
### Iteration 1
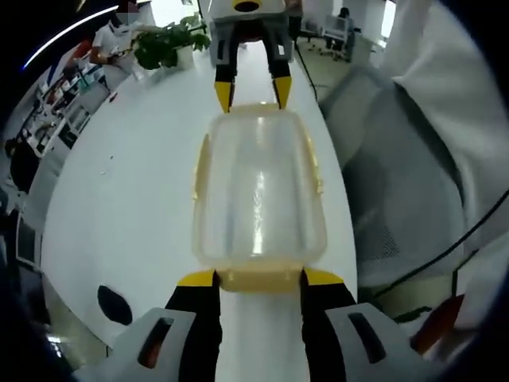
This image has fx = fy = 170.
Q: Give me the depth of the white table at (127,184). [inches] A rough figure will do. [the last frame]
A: 12 inches
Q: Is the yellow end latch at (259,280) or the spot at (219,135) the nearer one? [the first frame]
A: The yellow end latch at (259,280)

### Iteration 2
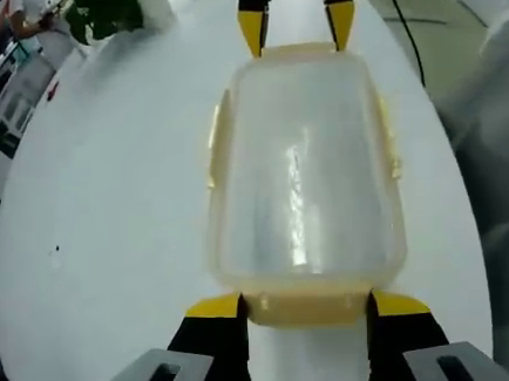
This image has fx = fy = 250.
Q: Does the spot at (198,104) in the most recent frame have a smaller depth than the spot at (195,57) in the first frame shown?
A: Yes
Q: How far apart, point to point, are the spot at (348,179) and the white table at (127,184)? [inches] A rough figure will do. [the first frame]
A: 19 inches

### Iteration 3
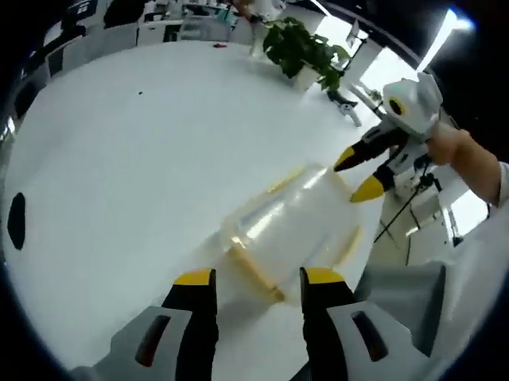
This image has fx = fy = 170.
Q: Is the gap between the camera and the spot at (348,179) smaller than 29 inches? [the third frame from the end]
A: Yes
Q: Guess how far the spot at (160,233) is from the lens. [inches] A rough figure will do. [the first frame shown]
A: 10 inches

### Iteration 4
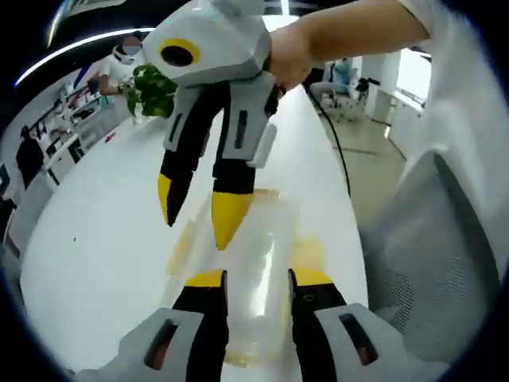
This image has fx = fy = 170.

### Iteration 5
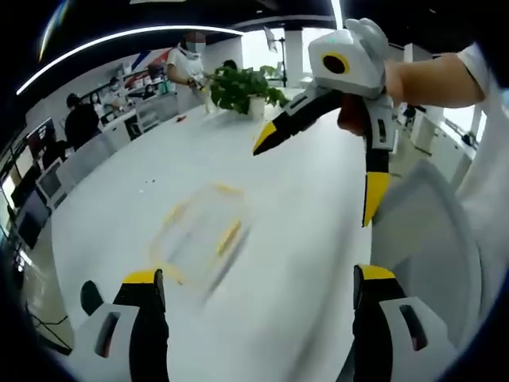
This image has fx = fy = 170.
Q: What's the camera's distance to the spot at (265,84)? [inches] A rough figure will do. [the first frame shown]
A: 17 inches
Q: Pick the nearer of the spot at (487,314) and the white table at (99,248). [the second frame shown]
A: The spot at (487,314)
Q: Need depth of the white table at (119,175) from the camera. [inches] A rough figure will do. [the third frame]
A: 7 inches
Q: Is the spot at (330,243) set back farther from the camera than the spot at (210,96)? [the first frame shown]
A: No
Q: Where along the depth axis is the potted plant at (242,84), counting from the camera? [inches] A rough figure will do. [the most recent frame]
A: 25 inches
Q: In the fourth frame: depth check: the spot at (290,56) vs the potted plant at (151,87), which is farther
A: The potted plant at (151,87)
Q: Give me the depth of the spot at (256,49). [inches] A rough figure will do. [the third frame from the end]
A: 26 inches
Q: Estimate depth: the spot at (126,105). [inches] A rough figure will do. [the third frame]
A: 9 inches
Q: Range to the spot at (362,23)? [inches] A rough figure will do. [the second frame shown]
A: 13 inches
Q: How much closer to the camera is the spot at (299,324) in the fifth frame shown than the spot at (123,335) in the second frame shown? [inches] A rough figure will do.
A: 2 inches
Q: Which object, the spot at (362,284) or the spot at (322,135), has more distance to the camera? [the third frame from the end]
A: The spot at (322,135)
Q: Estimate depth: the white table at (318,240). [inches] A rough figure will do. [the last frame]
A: 11 inches
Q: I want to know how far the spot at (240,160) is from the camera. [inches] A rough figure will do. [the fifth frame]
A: 19 inches
